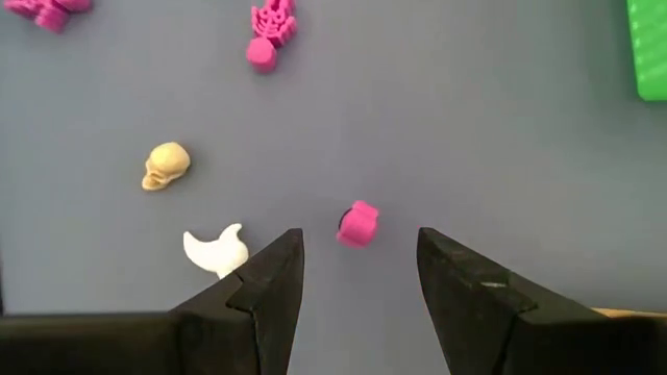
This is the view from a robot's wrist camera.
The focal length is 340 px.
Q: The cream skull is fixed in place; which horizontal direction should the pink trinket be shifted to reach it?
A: Left
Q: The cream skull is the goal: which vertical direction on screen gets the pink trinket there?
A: Up
